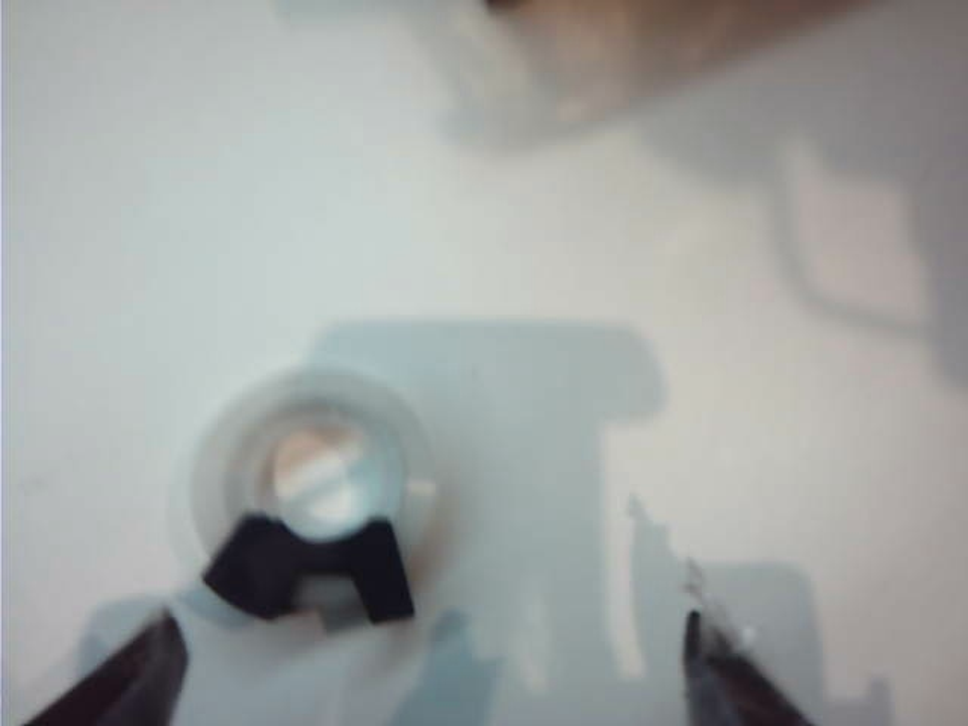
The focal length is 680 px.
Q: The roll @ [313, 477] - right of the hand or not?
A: no
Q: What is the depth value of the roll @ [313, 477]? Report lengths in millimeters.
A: The roll @ [313, 477] sits about 154 mm away.
